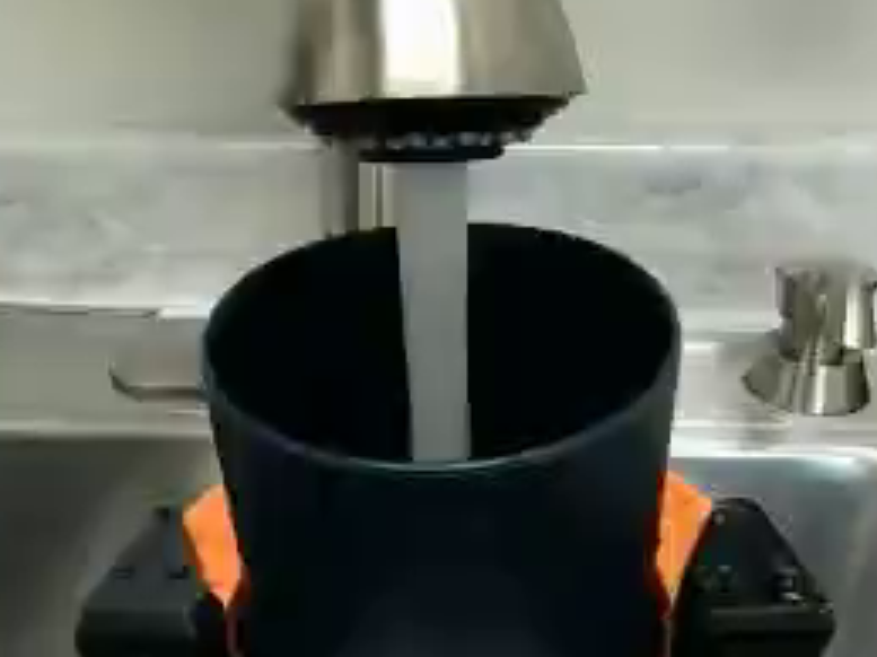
What's the depth of the faucet at (807, 370) in this frame? In inches, please.
Answer:
Roughly 13.8 in.
Could you tell me how long the faucet at (807, 370) is in the real world? In inches, please.
Answer:
Roughly 2.5 in.
